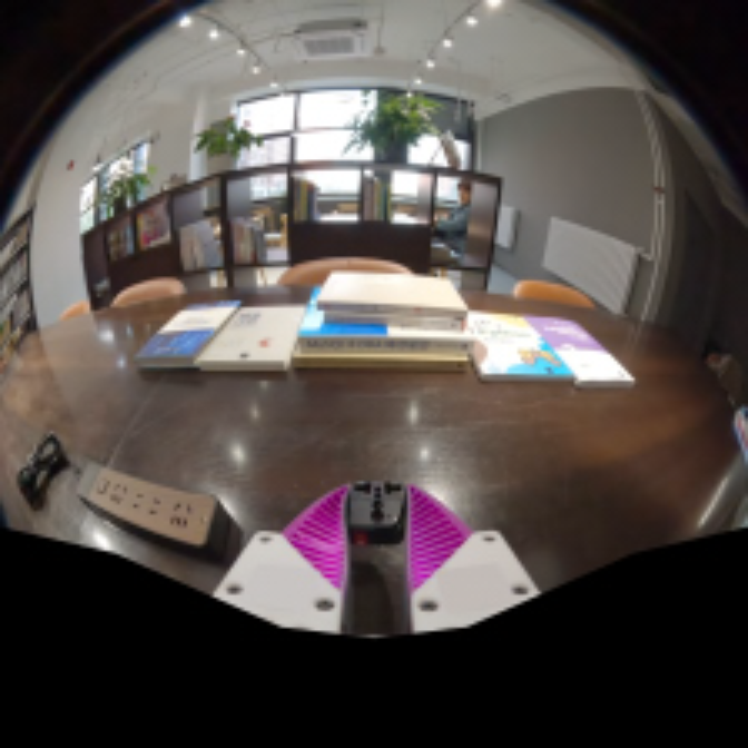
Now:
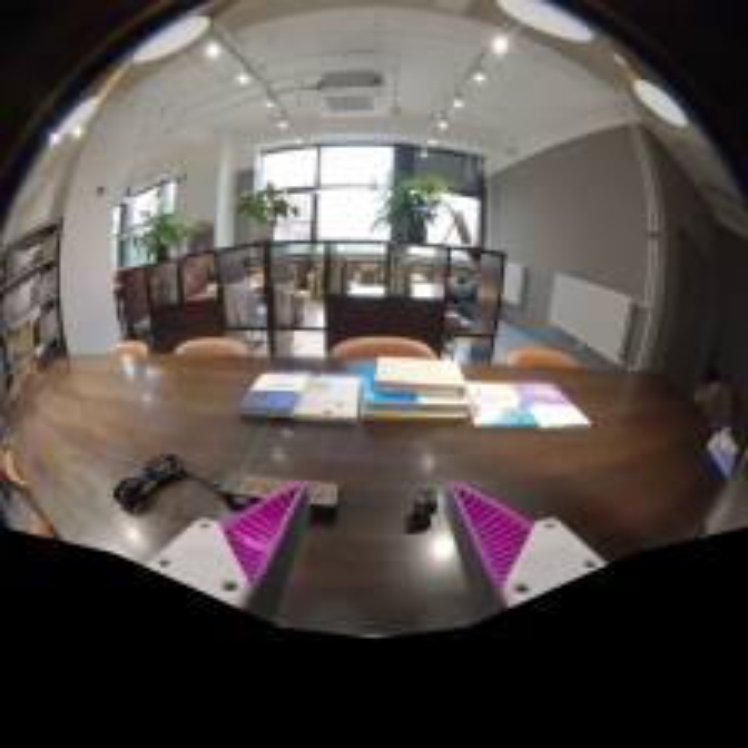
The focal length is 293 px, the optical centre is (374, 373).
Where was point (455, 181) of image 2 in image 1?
[443, 123]
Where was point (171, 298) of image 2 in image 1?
[128, 251]
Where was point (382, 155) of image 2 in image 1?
[364, 98]
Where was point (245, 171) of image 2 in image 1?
[219, 122]
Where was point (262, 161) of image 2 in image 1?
[237, 111]
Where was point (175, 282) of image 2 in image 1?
[130, 232]
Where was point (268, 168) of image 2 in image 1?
[244, 117]
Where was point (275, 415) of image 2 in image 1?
[175, 365]
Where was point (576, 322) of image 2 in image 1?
[573, 268]
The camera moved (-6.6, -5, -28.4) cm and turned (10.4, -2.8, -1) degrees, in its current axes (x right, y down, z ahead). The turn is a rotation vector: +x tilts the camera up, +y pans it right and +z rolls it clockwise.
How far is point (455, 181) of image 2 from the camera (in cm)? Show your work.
Match in image 1: (443, 123)
Lens distortion: too large to triangulate
Depth ≈ 527.0 cm
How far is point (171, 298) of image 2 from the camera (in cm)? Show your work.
Match in image 1: (128, 251)
Lens distortion: too large to triangulate
Depth ≈ 188.6 cm
